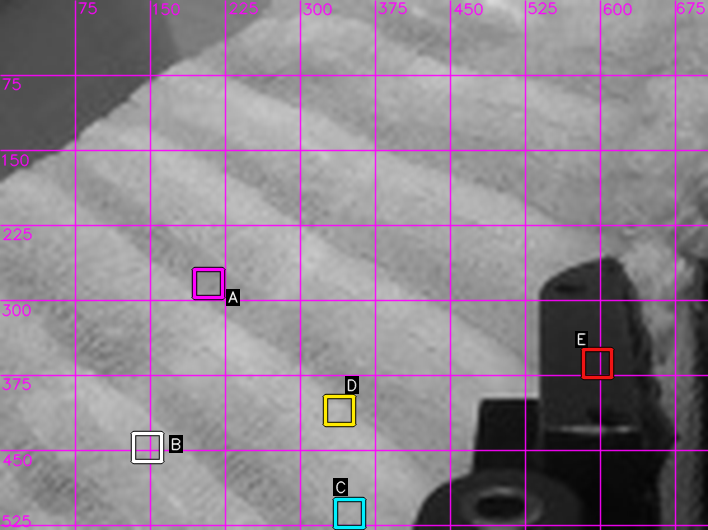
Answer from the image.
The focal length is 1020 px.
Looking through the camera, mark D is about 13.5 cm away.
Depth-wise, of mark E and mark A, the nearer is mark E.
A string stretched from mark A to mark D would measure 3.7 cm.
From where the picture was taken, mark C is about 12.0 cm away.
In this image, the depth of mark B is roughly 14.2 cm.
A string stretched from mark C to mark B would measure 3.4 cm.
